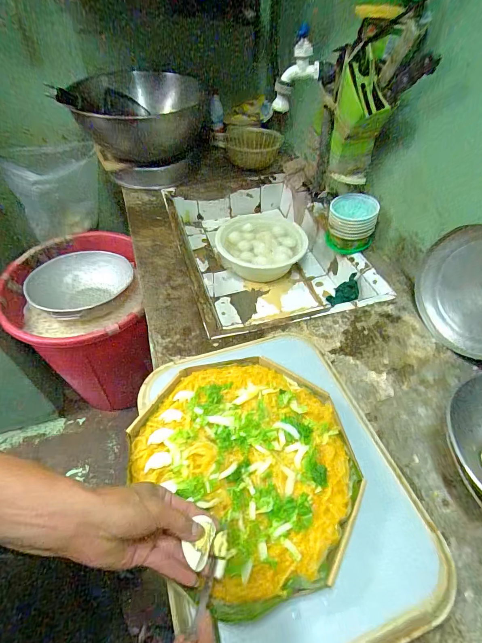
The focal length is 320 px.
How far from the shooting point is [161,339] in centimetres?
64.1

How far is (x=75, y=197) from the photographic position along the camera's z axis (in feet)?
3.868

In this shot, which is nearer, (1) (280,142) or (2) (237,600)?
(2) (237,600)

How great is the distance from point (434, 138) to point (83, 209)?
1.128m

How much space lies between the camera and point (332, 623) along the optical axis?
0.364 m

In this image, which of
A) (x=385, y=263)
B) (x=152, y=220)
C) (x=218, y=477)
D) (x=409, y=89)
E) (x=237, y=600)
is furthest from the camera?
(x=152, y=220)

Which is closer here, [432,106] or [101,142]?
[432,106]

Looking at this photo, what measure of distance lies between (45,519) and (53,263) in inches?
43.01

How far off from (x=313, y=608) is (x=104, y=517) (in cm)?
27.5

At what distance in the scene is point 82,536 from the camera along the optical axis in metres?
0.280

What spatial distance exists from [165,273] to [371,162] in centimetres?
52.5

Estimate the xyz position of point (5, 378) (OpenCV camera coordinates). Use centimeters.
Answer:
(-76.3, 18.5, 104.1)

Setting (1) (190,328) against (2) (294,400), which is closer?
(2) (294,400)

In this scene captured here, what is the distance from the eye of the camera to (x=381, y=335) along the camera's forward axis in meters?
0.655

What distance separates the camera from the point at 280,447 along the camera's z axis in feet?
1.492

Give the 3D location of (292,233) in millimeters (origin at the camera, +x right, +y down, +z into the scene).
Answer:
(145, -251, 913)

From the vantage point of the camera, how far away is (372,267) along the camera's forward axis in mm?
783

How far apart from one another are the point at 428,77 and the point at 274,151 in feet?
1.849

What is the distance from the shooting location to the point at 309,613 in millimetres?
371

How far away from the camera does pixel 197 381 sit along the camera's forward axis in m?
0.523

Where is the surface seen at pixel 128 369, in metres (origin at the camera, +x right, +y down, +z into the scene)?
(-0.393, 0.169, 1.127)

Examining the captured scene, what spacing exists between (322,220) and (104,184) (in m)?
0.753

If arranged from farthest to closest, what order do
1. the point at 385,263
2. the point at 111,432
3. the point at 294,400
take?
the point at 111,432
the point at 385,263
the point at 294,400
